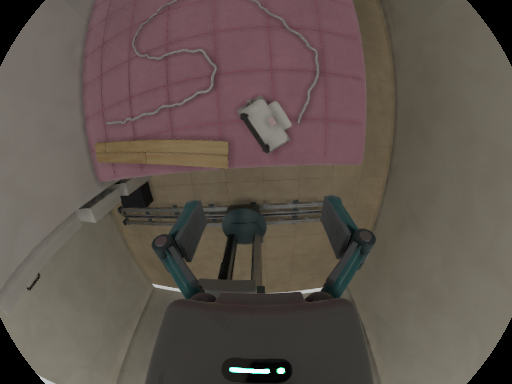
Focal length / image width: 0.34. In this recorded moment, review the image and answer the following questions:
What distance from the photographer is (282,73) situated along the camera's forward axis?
616 millimetres

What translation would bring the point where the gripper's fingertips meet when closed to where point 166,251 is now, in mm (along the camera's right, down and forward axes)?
(-57, 20, -50)

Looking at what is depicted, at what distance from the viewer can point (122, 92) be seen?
615 millimetres

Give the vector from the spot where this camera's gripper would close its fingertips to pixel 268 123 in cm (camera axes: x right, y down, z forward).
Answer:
(4.5, -28.8, 51.3)

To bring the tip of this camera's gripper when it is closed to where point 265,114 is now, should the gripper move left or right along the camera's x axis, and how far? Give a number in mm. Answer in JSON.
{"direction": "right", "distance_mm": 32}

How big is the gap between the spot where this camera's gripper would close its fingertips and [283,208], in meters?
1.70

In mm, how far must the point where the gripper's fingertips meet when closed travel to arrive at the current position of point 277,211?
1708

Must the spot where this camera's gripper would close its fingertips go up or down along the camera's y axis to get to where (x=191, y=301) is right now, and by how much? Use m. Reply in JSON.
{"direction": "down", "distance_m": 0.025}

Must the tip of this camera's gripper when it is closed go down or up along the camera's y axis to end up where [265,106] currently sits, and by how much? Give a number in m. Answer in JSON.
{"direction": "up", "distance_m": 0.353}

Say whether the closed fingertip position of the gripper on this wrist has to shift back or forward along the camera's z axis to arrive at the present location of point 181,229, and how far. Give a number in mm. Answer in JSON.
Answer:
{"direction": "back", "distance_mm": 33}

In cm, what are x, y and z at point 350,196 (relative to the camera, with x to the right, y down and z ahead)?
(106.2, 5.1, 173.3)

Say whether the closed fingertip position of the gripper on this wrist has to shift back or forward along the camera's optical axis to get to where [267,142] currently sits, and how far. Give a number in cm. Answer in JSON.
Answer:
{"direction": "forward", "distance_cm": 54.7}

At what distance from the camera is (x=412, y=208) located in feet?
3.95

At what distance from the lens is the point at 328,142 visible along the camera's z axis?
744mm

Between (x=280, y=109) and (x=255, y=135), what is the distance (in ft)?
0.58

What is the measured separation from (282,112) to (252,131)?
176 millimetres

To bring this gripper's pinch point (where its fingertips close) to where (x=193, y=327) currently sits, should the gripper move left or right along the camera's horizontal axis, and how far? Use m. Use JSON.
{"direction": "left", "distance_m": 0.025}

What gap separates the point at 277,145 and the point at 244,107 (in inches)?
8.61

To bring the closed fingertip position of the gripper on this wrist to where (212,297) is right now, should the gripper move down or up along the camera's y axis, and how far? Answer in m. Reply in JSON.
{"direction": "down", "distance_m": 0.030}

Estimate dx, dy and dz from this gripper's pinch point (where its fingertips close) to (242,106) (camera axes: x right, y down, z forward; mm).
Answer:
(-64, -387, 549)
